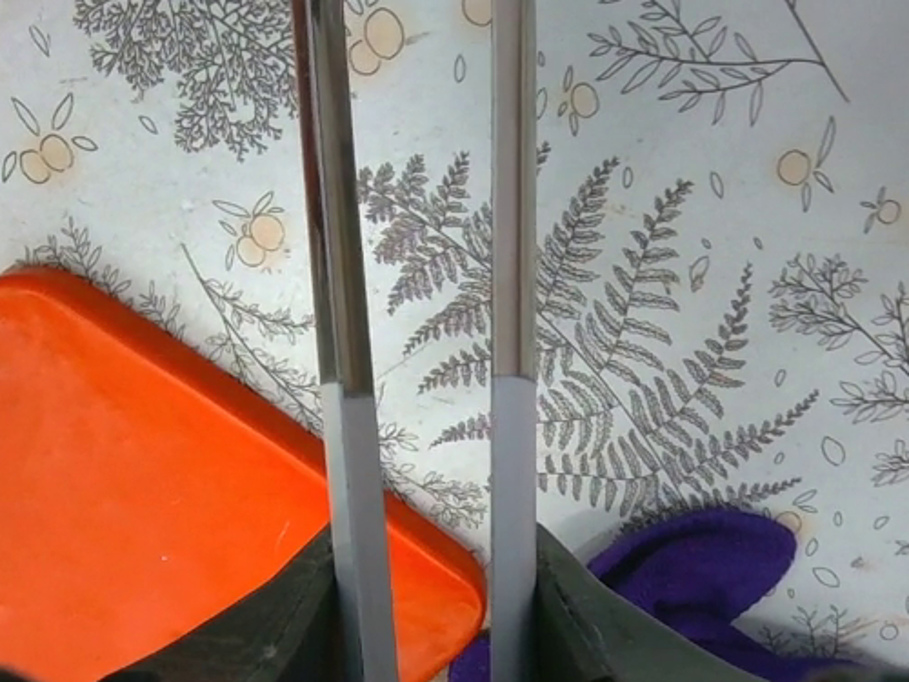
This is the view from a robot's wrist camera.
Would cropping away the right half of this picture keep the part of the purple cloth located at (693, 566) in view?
no
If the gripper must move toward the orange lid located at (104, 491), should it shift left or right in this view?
left
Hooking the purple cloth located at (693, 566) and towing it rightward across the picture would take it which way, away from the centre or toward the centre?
away from the centre
